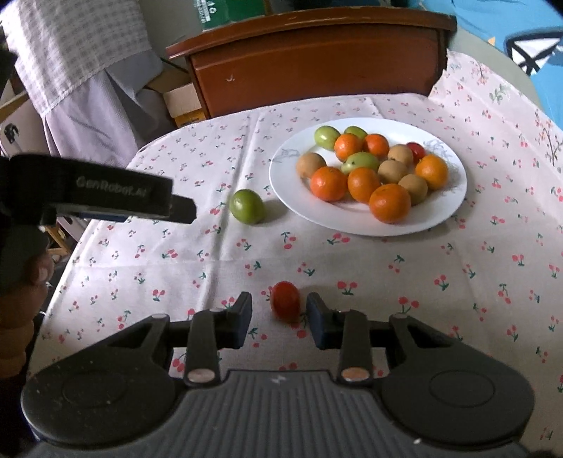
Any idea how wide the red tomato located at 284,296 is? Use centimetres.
I'd estimate 1.9cm.

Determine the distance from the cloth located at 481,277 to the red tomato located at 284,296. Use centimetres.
~14.6cm

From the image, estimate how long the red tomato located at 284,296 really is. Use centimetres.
I'd guess 2.6cm.

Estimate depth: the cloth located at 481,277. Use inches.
The depth is 5.8in.

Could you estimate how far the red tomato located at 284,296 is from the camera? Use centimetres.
16.2cm, roughly.

